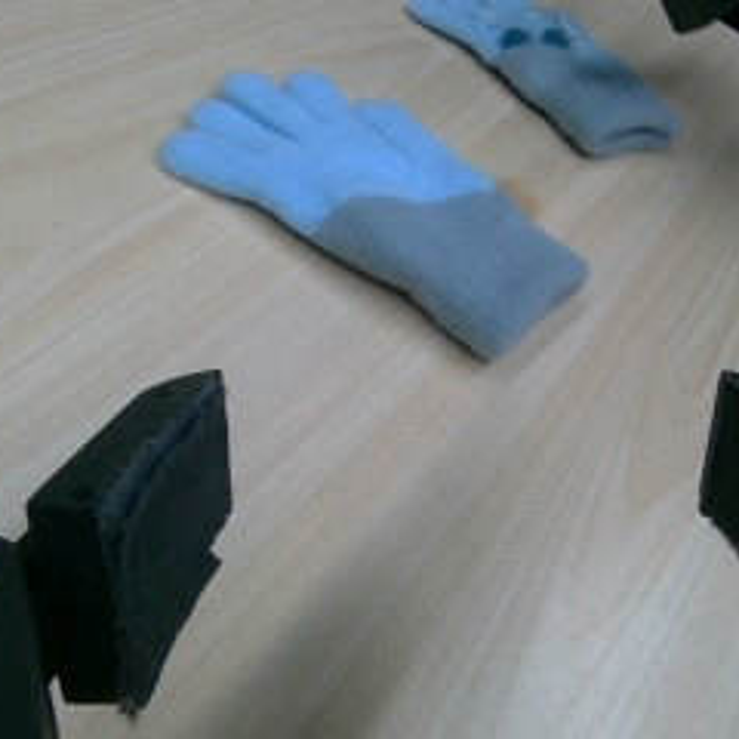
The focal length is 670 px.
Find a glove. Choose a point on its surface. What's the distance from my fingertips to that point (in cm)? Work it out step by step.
Where the fingertips would meet: at (466, 414), depth: about 11.4 cm
Glove: at (334, 161), depth: about 21.4 cm
Forward = object depth - fingertip depth = 21.4 - 11.4 = 10.0 cm
Right of the fingertips: about -3.4 cm
Down from the fingertips: about -7.4 cm
Straight-line distance = sqrt(forward^2 + right^2 + down^2) = sqrt(10.0^2 + (-3.4)^2 + (-7.4)^2) = 12.9 cm
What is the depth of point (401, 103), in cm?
26.2
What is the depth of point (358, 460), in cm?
16.7
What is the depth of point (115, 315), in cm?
17.1
